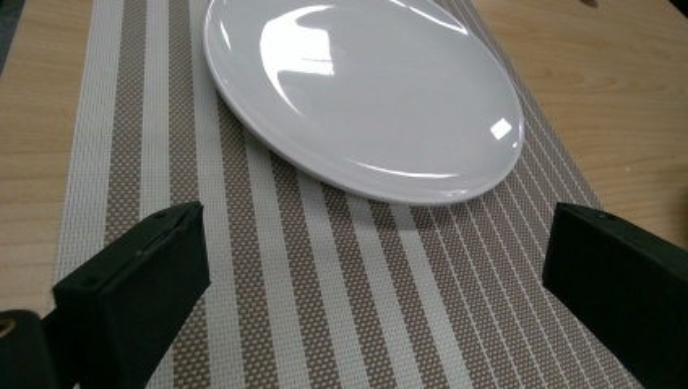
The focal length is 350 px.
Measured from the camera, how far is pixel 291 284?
147 mm

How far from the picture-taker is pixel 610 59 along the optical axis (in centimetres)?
37.7

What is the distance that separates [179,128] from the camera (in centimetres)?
16.6

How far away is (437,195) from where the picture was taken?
0.174 metres

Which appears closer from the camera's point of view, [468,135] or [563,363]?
[563,363]

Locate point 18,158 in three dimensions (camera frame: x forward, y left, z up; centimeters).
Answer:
(13.8, 12.9, 1.5)

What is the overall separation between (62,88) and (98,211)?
6.6 centimetres

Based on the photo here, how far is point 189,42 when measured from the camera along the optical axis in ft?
0.639

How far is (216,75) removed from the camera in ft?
0.545

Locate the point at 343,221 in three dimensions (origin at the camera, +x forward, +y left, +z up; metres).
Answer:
(0.169, 0.001, -0.013)

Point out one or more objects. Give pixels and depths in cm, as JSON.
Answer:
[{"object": "single plate", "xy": [357, 89], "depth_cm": 21.9}]

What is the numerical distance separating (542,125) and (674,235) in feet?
0.390

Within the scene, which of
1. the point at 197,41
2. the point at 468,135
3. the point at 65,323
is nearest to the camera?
the point at 65,323

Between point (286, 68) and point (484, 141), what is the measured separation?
12.8 centimetres

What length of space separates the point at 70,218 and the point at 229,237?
0.059 metres

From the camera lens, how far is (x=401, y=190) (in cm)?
17.2

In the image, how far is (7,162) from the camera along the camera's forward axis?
0.447 ft

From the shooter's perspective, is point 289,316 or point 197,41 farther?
point 197,41
